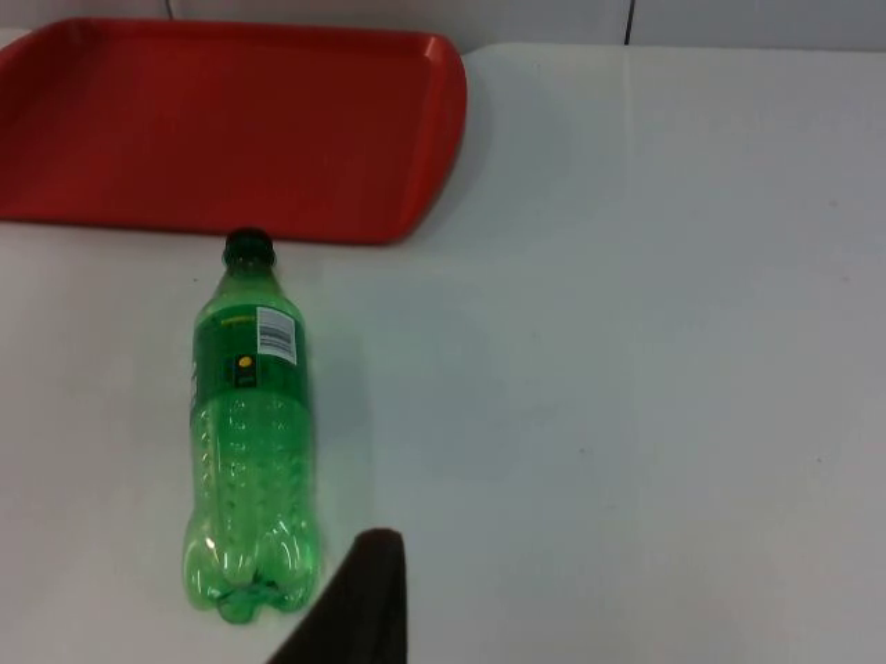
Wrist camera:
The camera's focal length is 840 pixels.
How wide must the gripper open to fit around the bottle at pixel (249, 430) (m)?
0.061
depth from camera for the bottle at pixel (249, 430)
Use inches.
16.1
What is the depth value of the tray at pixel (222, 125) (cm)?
66.2
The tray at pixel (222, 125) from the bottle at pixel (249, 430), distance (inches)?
13.5
